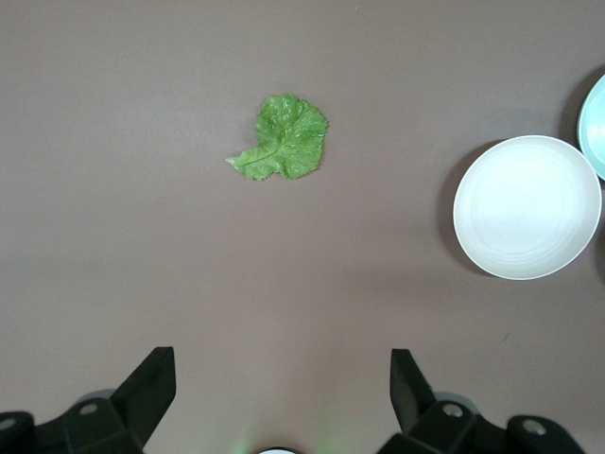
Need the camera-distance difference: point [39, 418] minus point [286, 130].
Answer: 0.108 m
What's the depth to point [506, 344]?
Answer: 0.628 m
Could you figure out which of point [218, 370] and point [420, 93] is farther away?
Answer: Point [218, 370]
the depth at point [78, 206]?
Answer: 0.622 m
